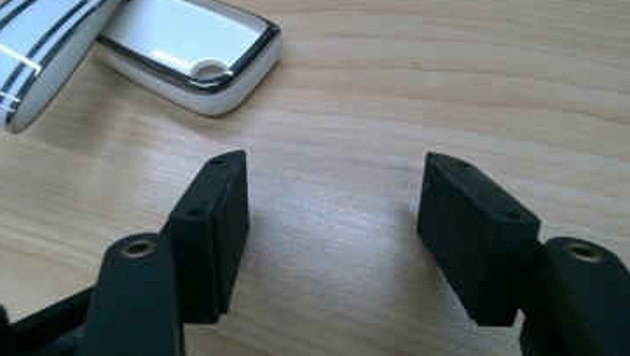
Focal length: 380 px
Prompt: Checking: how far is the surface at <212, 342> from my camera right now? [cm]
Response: 9.6 centimetres

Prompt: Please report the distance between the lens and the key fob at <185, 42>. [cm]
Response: 12.4 centimetres

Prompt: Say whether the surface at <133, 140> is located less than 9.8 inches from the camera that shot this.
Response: Yes

